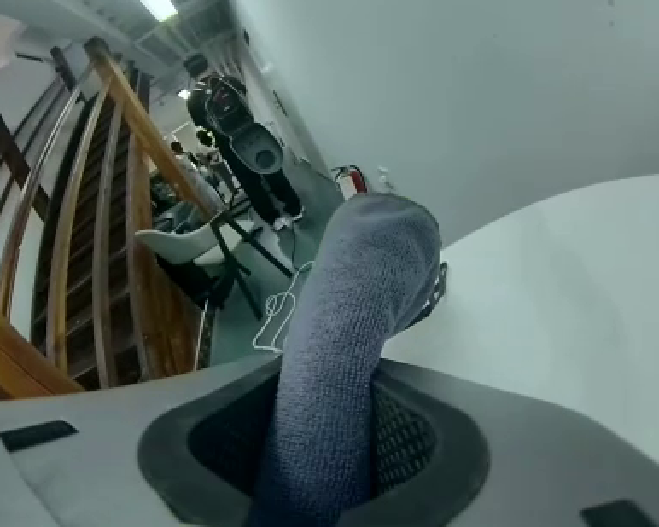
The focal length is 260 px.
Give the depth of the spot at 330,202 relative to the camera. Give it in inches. 90.1in, roughly.
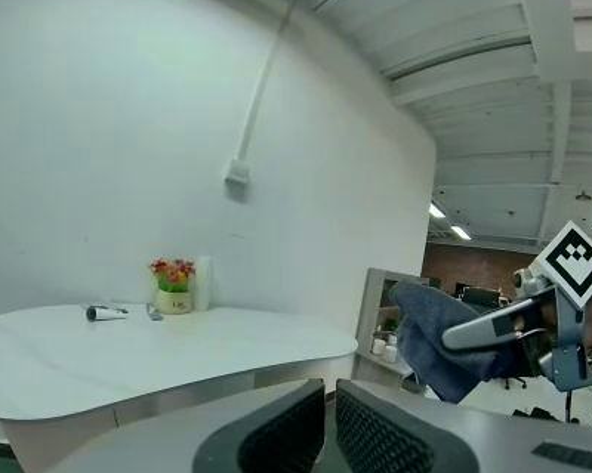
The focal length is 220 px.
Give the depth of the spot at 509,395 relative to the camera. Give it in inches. 56.8in, roughly.
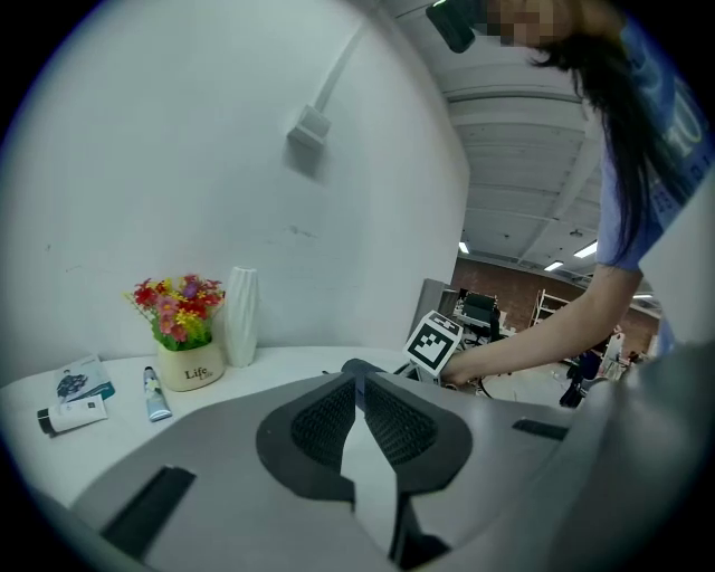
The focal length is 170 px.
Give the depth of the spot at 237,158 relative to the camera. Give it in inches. 9.9in, roughly.
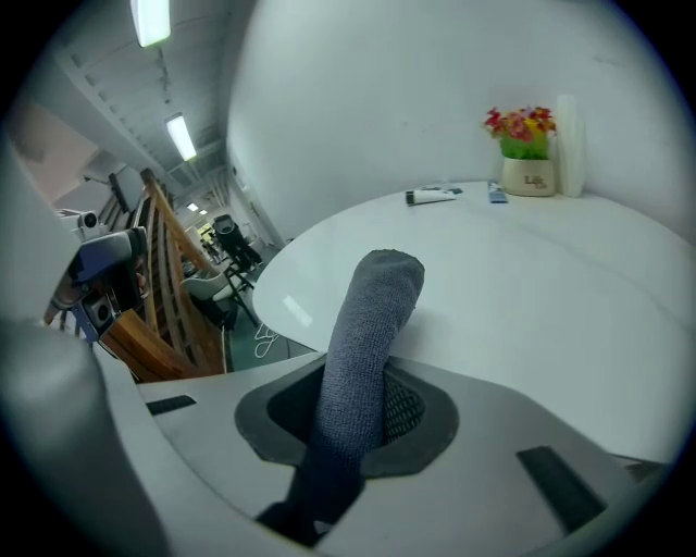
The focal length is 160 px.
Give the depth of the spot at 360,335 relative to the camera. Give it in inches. 3.3in, roughly.
